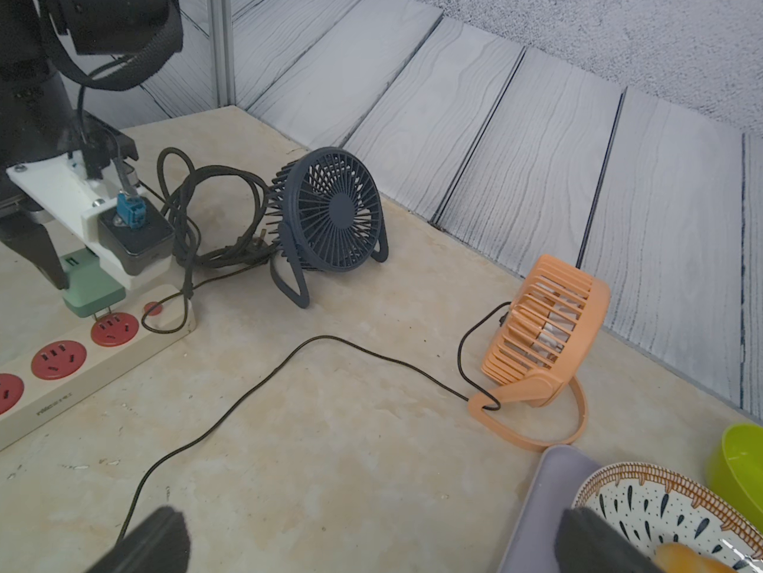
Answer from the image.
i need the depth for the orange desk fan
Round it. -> 33 centimetres.
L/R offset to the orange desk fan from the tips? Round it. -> Right: 15 centimetres.
